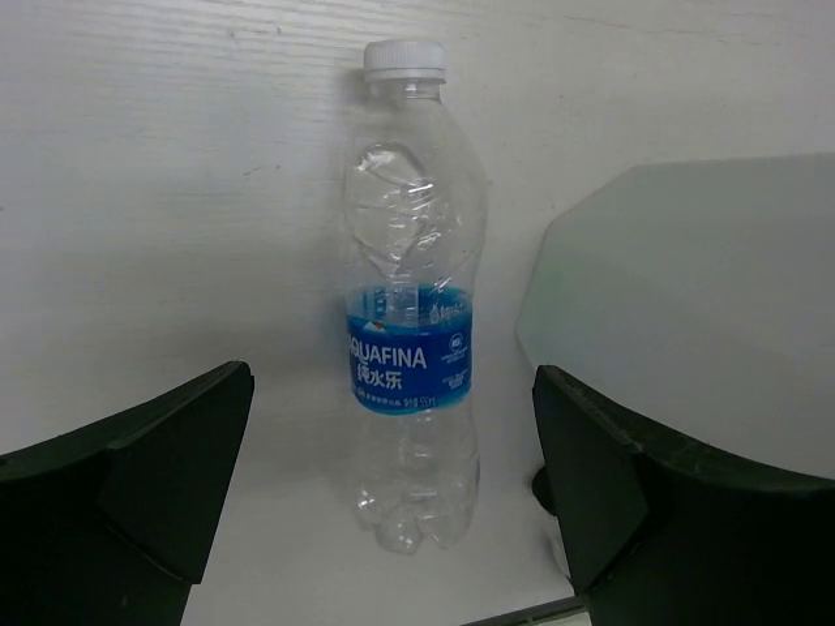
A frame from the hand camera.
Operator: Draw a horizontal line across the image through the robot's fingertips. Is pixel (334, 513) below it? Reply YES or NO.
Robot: YES
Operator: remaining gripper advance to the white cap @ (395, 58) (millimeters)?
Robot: 109 millimeters
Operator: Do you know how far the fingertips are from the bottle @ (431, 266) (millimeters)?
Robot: 75 millimeters
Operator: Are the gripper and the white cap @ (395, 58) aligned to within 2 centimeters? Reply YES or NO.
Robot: NO
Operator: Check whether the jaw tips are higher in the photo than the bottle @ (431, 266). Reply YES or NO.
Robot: NO
